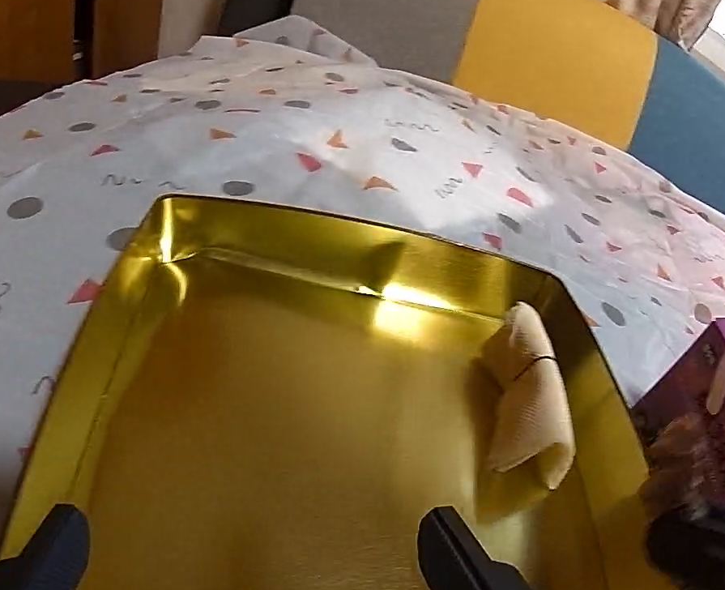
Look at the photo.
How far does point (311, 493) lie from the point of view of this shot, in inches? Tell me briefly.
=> The depth of point (311, 493) is 8.2 in.
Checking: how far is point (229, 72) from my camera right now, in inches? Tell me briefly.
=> Point (229, 72) lies at roughly 29.0 in from the camera.
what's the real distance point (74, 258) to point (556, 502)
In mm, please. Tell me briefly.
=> Taking depth into account, point (74, 258) and point (556, 502) are 336 mm apart.
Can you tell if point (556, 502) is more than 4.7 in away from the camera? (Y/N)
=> Y
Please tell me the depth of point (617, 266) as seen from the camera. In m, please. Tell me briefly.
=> From where the picture was taken, point (617, 266) is about 0.575 m away.
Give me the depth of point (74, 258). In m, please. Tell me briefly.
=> Point (74, 258) lies at roughly 0.292 m from the camera.
